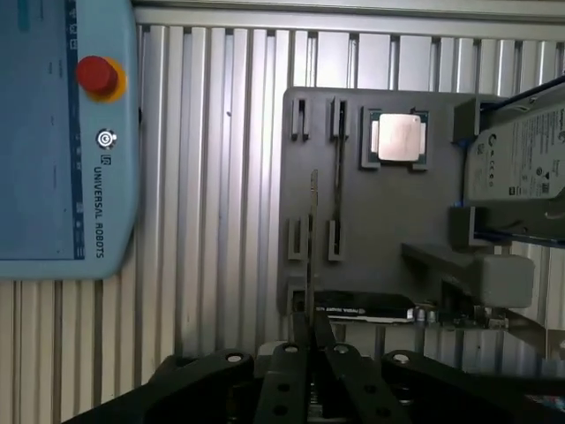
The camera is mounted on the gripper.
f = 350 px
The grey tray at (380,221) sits 32.9 cm from the camera.
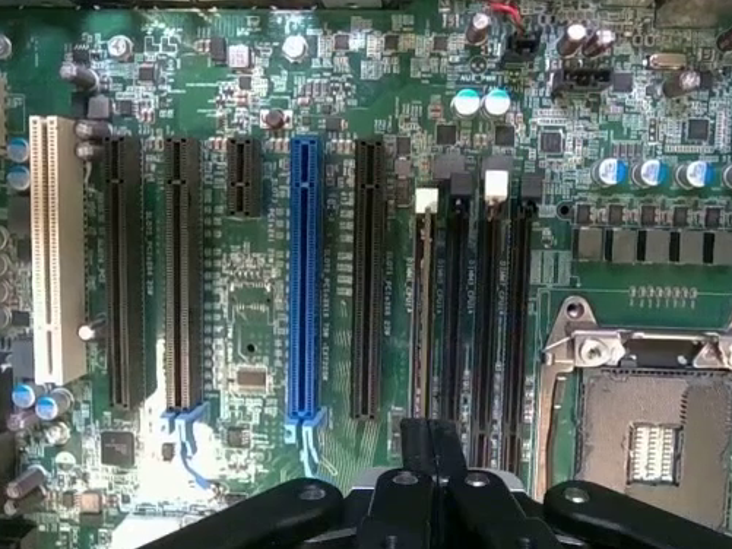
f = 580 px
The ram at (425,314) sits 18.9 cm from the camera.
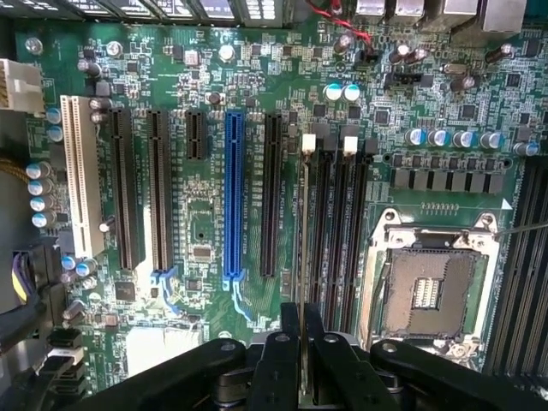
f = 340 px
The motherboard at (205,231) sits 19.6 cm from the camera.
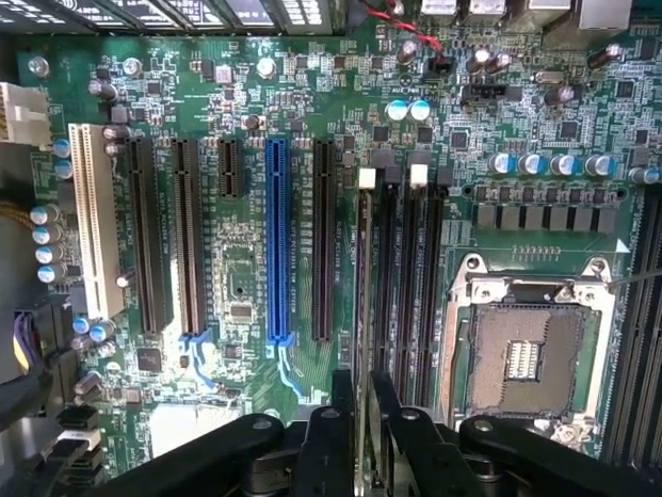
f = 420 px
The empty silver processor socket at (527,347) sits 19.7 cm from the camera.
